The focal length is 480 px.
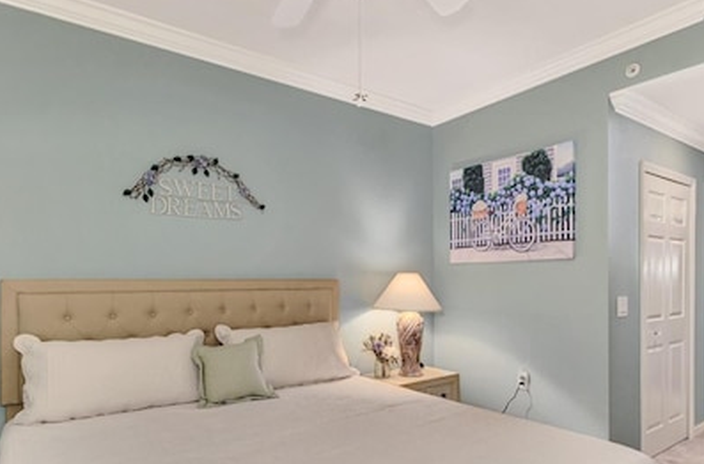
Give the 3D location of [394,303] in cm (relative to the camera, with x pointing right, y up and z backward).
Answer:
(30, -53, -341)

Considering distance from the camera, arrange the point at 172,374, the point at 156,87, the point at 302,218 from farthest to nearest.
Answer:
the point at 302,218
the point at 156,87
the point at 172,374

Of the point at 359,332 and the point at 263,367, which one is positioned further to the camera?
the point at 359,332

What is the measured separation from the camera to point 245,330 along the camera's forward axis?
2763mm

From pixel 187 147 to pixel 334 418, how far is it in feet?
5.80

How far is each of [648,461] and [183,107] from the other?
110 inches

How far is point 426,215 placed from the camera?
4.09m

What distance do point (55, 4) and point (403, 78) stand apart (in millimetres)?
2116

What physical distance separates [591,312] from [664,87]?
1.41 m

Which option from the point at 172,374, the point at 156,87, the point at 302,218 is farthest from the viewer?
the point at 302,218

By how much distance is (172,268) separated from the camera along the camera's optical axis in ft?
8.88

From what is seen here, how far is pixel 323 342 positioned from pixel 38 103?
198 centimetres

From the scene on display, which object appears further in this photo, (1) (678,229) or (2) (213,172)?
(1) (678,229)

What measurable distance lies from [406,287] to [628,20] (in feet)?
6.64

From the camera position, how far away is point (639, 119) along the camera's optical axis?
3329 mm

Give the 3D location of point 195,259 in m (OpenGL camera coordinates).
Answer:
(-0.94, -0.17, -2.80)

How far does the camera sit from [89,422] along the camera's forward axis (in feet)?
6.35

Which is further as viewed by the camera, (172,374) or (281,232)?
(281,232)

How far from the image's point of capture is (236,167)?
118 inches

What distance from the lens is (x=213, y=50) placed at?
2936 mm

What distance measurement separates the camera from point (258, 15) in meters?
2.65

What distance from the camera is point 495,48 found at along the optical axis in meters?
3.08

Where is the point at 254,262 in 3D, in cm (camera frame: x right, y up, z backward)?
(-64, -21, -303)
